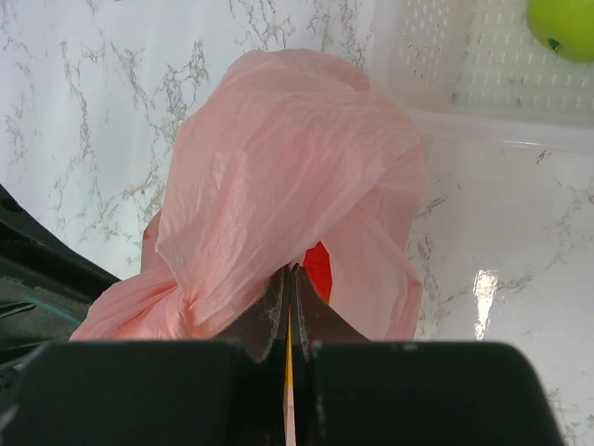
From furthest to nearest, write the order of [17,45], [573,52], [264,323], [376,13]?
1. [17,45]
2. [376,13]
3. [573,52]
4. [264,323]

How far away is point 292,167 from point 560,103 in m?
0.268

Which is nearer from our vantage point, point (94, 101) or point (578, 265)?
point (578, 265)

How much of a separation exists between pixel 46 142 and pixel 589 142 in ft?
2.031

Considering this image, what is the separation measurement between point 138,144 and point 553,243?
1.470 feet

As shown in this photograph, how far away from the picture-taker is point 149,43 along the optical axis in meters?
0.441

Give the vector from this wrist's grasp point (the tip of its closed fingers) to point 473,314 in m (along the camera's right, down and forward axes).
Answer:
(0.153, 0.056, 0.157)

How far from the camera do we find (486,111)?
298 millimetres

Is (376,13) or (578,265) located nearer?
(578,265)

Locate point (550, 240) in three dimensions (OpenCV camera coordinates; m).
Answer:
(0.201, 0.013, 0.283)

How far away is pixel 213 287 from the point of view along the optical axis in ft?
0.431

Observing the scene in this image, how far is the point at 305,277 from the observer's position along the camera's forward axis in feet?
0.426

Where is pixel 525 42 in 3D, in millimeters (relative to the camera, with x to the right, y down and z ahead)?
(182, -144, 284)

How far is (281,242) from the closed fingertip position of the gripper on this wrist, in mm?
29

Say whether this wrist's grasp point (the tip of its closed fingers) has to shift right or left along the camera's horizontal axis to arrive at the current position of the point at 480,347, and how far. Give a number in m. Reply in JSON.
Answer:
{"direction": "right", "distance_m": 0.019}

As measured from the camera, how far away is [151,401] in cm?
3.1

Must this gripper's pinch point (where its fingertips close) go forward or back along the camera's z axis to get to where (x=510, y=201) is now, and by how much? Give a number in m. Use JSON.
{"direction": "forward", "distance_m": 0.144}

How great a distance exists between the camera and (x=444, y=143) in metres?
0.312

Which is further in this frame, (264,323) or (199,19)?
(199,19)

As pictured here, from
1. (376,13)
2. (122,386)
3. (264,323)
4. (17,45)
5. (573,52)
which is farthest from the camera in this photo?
(17,45)

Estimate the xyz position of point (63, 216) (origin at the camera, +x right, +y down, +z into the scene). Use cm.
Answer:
(-32.9, -1.0, 51.1)

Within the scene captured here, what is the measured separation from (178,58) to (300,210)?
0.382 metres

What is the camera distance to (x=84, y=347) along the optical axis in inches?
1.35

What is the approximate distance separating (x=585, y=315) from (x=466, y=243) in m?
0.099

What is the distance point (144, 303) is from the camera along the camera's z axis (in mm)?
149

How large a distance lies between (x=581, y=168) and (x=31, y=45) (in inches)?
27.46

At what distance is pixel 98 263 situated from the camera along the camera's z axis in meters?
0.483
